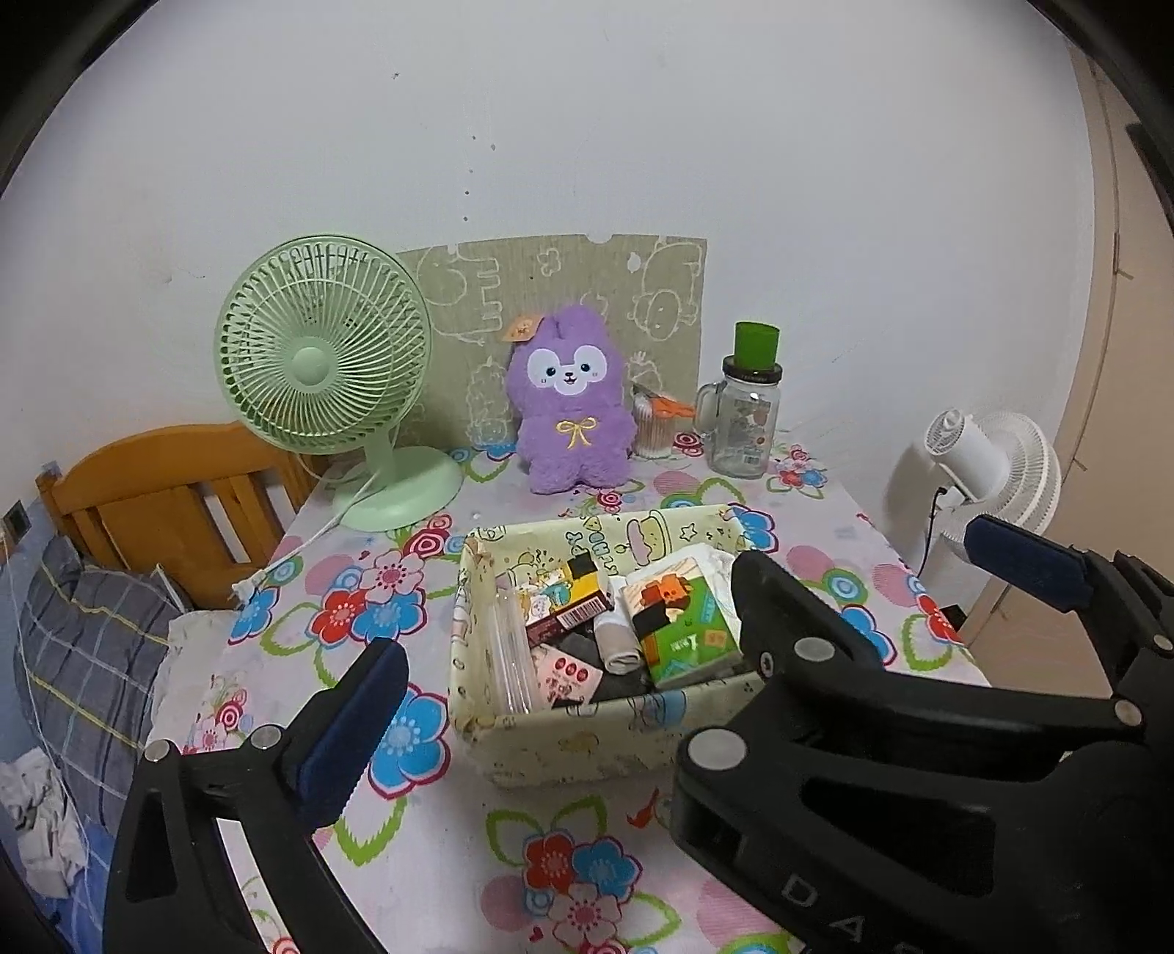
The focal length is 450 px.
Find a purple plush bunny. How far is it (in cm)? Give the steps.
Pixel: (564, 379)
Edge pixels: (516, 409), (622, 391)
Size in pixels = sqrt((622 - 516)^2 + (409 - 391)^2) = 108 px
Physical size ≈ 12.6 cm
Depth = focal length * physical size / size in pixels = 450 * 12.6 / 108 = 52.5 cm
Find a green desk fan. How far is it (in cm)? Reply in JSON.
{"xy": [323, 332], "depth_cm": 31.0}
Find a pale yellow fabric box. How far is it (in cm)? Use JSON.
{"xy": [621, 737], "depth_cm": 20.3}
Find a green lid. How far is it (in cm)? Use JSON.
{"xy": [756, 343], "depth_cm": 46.0}
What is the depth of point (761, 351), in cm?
46.4
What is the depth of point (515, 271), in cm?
50.3
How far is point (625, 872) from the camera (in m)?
0.204
